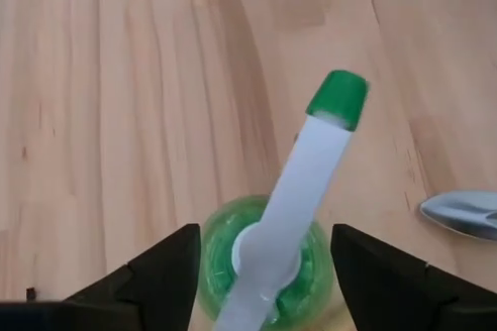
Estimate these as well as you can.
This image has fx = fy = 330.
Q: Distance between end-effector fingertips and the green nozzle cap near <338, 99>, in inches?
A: 2.0 inches
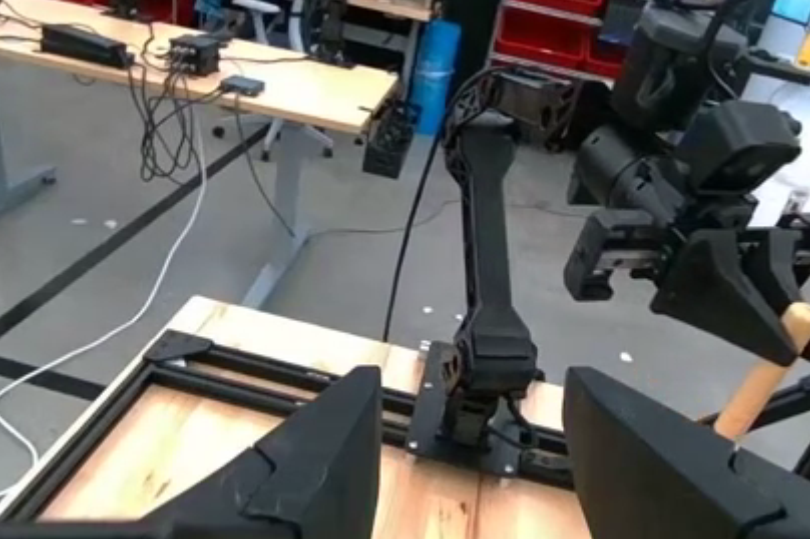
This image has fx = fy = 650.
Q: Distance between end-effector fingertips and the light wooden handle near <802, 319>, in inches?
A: 11.1 inches
